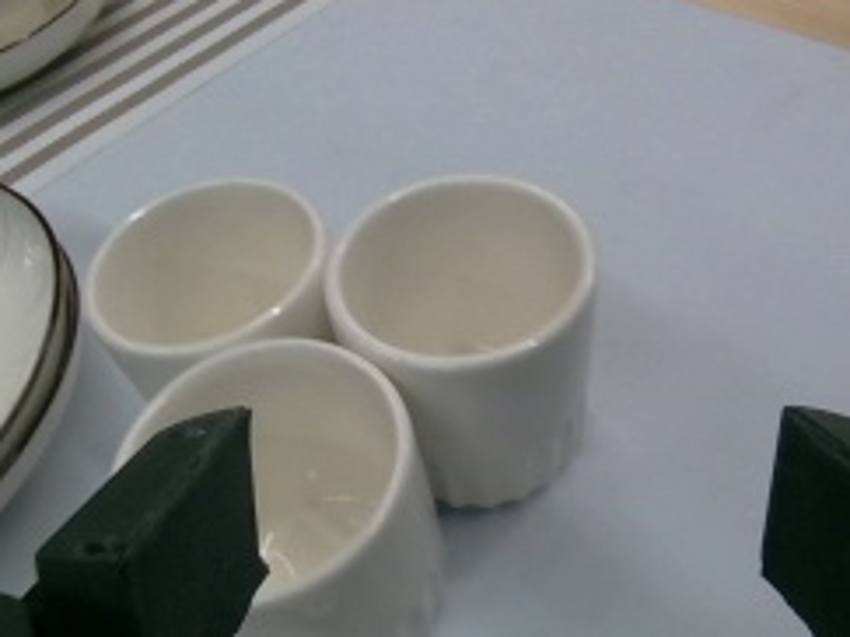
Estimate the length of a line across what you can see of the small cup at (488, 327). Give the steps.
Physical span ≈ 5.1 cm
Edge pixels: (399, 383), (592, 263)
Apparent span = √((592 - 399)² + (383 - 263)²) = 227 px
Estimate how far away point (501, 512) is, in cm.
21.6
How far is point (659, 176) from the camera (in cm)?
28.7
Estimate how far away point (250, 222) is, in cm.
21.1
